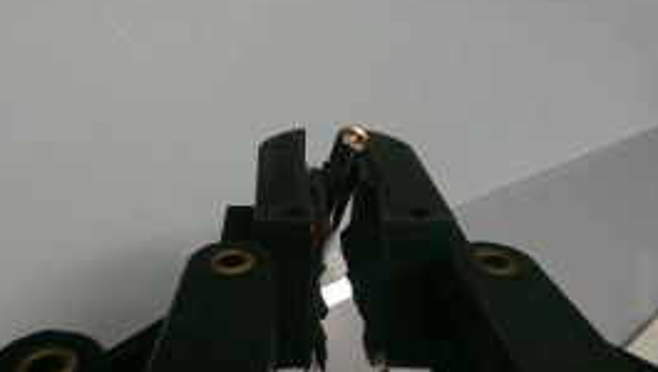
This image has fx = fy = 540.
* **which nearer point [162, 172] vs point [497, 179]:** Point [162, 172].
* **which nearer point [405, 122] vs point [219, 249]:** Point [219, 249].
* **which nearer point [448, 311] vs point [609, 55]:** Point [448, 311].
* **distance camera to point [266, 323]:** 0.061 m.
